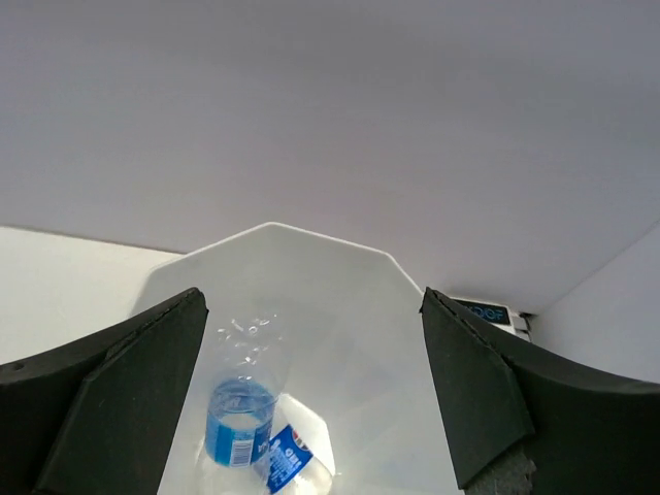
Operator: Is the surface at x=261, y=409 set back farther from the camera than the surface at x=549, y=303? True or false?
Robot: False
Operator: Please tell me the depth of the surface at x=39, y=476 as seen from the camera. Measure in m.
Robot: 0.069 m
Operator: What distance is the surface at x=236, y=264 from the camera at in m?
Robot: 0.294 m
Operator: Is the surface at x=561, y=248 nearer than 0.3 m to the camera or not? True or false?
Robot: False
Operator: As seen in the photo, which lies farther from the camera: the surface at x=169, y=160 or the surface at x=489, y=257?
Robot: The surface at x=489, y=257
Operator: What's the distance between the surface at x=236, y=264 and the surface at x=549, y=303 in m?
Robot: 0.554 m
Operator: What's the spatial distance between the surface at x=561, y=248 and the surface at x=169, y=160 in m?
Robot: 0.506 m
